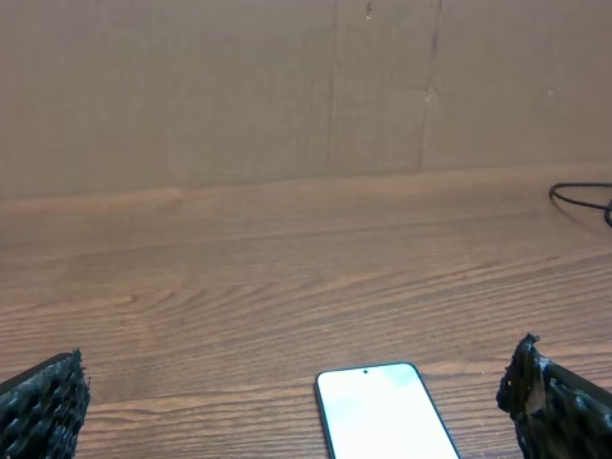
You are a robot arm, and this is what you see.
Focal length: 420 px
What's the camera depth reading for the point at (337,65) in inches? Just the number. 22.3
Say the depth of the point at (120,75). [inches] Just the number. 20.3
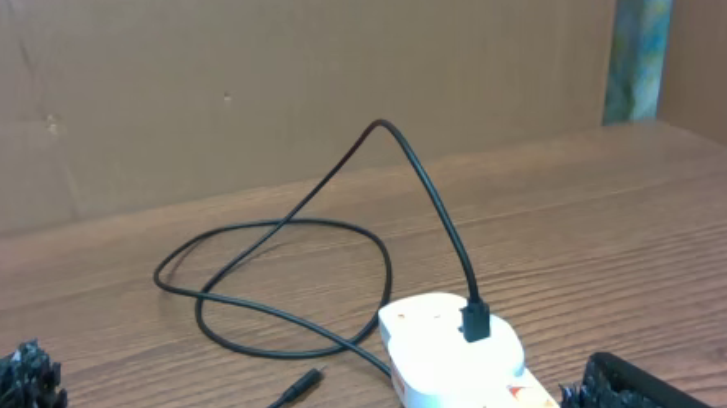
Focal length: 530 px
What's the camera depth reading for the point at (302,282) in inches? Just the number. 17.4
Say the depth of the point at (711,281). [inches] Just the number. 15.9
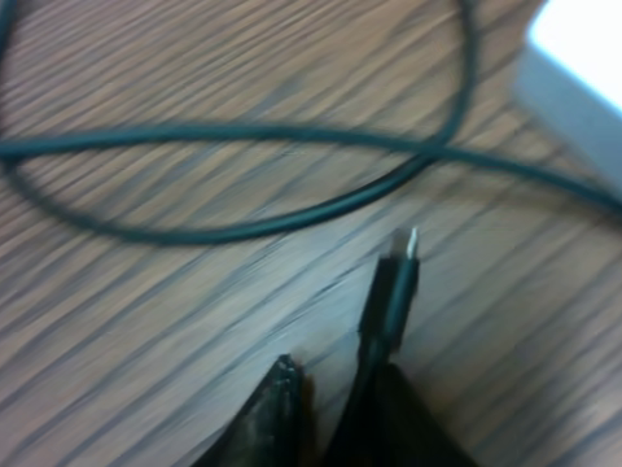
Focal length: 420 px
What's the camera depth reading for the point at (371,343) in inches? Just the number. 3.7
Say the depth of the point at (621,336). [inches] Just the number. 3.6
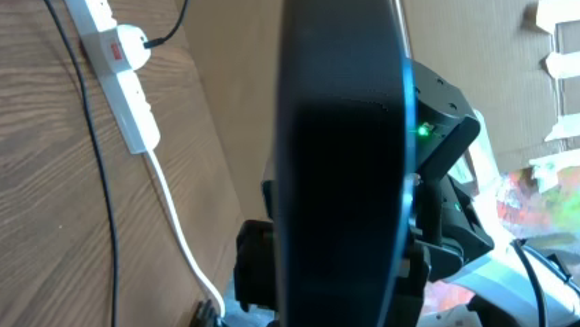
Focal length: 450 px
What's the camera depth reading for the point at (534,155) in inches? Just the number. 39.2
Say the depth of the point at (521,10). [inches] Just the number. 35.6
